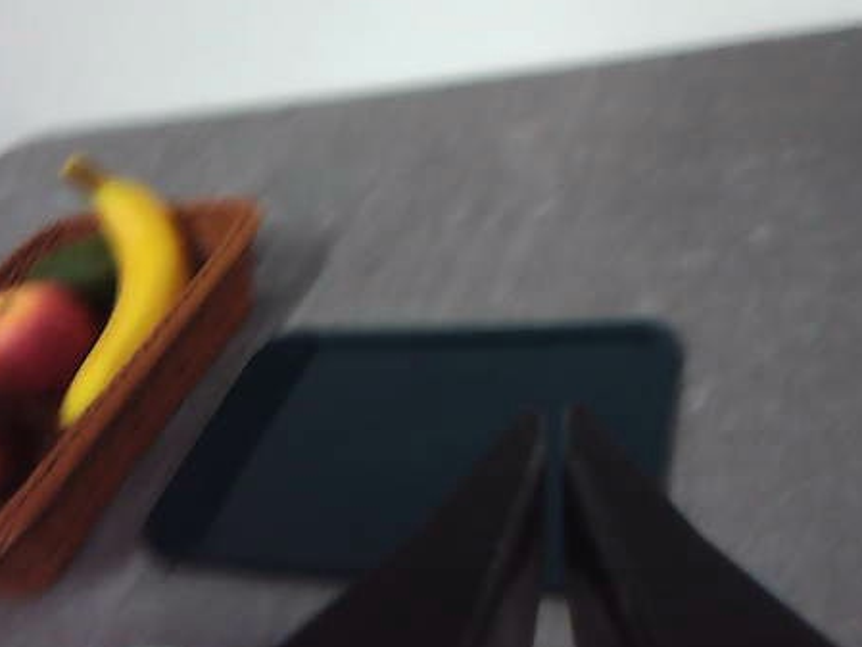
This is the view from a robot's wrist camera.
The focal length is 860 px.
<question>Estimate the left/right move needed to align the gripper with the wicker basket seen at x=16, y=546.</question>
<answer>24.8cm to the left</answer>
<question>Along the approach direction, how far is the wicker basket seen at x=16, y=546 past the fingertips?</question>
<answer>About 21.9cm</answer>
